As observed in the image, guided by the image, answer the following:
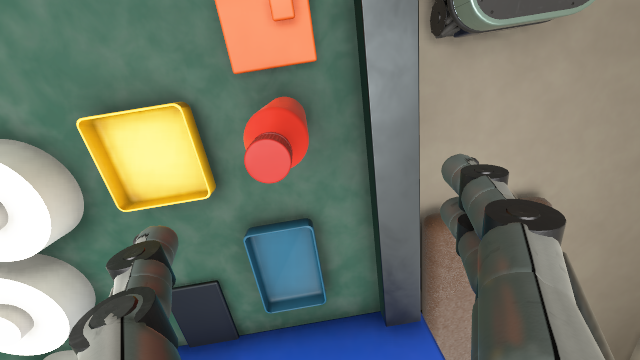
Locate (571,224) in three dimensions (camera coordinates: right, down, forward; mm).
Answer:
(1304, 231, 1327)

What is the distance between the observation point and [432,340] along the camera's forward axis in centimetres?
39.8

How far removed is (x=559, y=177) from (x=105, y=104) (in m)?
1.673

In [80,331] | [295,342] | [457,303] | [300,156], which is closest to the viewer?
[80,331]

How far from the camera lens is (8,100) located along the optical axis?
299 millimetres

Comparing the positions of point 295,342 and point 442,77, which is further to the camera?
point 442,77

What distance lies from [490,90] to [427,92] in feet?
0.870

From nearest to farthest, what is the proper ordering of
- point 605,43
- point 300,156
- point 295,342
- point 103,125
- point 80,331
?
point 80,331 < point 300,156 < point 103,125 < point 295,342 < point 605,43

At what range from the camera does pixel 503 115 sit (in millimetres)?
1090

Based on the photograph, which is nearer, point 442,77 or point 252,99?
point 252,99

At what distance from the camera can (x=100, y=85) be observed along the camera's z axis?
30.0 centimetres

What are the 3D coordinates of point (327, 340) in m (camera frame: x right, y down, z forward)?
(0.012, 0.266, 0.424)

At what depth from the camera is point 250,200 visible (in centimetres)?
36.7

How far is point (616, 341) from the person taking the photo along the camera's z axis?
170.9cm

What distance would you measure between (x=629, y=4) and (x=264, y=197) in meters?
1.549

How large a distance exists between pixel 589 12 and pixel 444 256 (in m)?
1.106

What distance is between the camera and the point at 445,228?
1141mm

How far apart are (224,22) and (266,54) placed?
53 mm

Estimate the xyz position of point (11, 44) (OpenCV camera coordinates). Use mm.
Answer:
(-337, -148, 280)

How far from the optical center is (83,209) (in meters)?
0.353

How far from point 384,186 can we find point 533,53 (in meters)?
1.132

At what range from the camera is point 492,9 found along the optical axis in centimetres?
71.9
